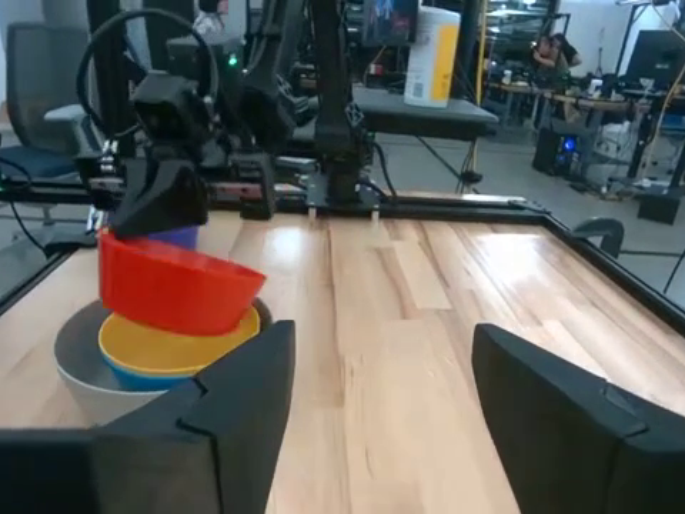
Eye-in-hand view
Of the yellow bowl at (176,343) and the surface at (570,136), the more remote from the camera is the surface at (570,136).
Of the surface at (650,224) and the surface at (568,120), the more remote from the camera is the surface at (568,120).
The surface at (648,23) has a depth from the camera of 4.14 metres.
